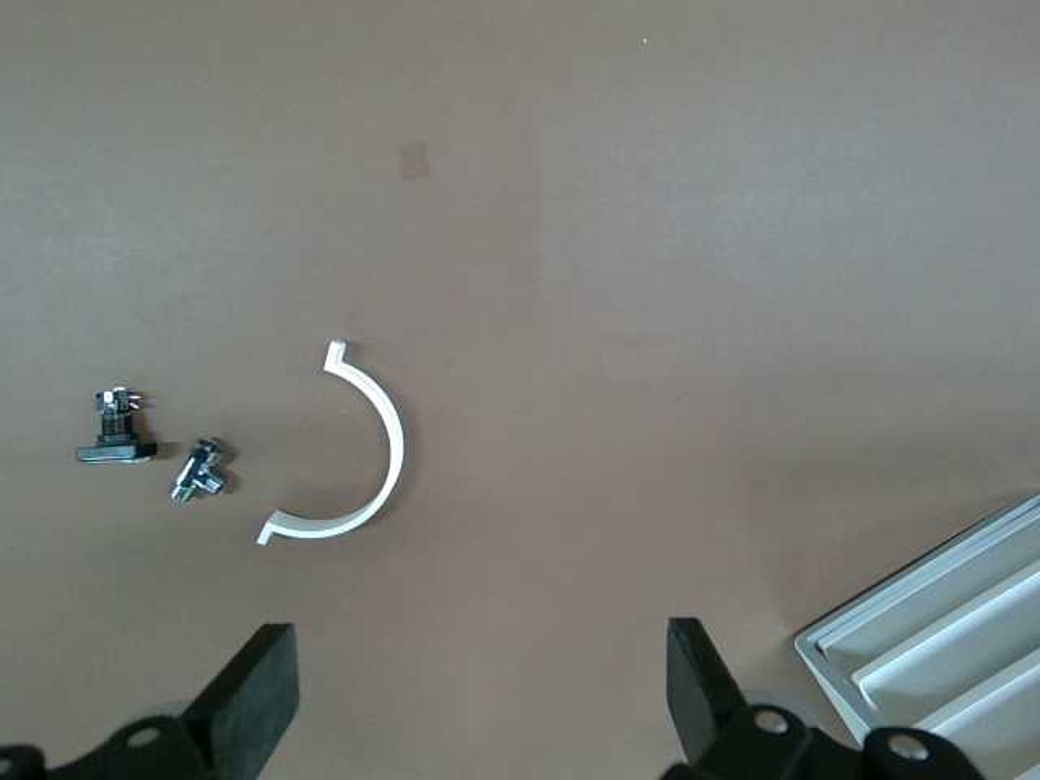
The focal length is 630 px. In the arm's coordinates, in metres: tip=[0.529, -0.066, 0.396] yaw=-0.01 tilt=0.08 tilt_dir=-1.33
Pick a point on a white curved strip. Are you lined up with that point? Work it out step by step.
White curved strip: at (283, 524)
Spot straight below the gripper: (503, 391)
Error right in the picture ≈ -0.199 m
Error up in the picture ≈ -0.113 m
Picture right, in the arm's axes = (cos(yaw), sin(yaw)) = (cos(-0.01), sin(-0.01)) = (1.000, -0.010)
Picture up, in the arm's axes = (-sin(yaw), cos(yaw)) = (0.010, 1.000)
Move = error right × picture right + error up × picture up = -0.199 × (1.000, -0.010) + (-0.113) × (0.010, 1.000) = (-0.200, -0.111) m
New position = tip + move = (0.529, -0.066) + (-0.200, -0.111) = (0.329, -0.177) m
Length of the move = √((-0.200)² + (-0.111)²) = 0.229 m
Lined up (within 0.02 m)? 0.229 ≥ 0.02, so no
